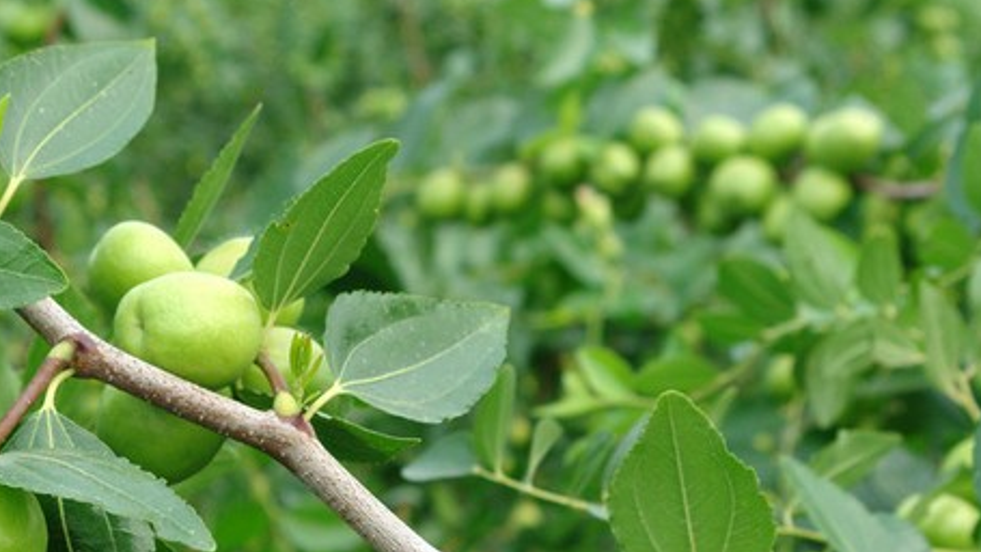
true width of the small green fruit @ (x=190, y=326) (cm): 2.0
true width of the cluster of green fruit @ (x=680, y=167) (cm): 4.2
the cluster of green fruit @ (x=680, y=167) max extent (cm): 16.4
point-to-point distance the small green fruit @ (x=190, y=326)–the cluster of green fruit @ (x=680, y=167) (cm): 44.9
